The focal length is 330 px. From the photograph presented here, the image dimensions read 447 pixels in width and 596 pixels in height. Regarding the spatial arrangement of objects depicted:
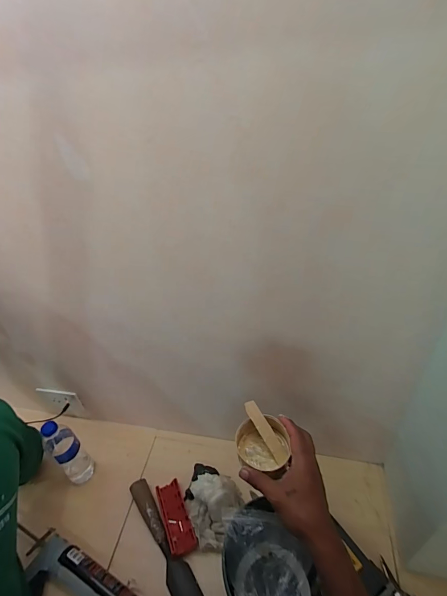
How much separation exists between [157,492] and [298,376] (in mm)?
416

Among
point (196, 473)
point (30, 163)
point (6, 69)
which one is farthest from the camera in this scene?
point (196, 473)

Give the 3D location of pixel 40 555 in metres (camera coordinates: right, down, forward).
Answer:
(-0.361, 0.505, 0.652)

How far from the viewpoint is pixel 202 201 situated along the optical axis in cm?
46.4

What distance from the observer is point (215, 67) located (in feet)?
1.164

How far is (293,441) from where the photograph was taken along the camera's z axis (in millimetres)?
485

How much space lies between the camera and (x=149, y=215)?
48.7 centimetres

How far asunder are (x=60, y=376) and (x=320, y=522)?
2.170 feet

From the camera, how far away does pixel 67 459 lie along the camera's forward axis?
2.330 ft

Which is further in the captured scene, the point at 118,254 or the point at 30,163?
the point at 118,254

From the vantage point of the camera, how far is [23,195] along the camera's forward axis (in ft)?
1.642

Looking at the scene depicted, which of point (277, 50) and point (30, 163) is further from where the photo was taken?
point (30, 163)

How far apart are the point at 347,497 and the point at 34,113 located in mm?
868

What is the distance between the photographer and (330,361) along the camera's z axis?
601 millimetres

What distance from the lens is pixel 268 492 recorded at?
44.7cm

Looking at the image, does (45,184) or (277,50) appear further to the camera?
(45,184)

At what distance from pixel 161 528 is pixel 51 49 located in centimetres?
82.3

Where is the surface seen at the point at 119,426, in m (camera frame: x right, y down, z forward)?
(-0.283, 0.348, 0.893)

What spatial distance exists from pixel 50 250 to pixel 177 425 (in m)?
0.521

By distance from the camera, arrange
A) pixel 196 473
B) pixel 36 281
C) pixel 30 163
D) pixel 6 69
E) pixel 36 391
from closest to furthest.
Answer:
pixel 6 69 → pixel 30 163 → pixel 36 281 → pixel 196 473 → pixel 36 391

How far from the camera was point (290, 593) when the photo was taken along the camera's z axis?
0.464m

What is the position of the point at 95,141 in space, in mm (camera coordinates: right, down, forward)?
(-168, -206, 418)

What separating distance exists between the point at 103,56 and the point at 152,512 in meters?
0.802
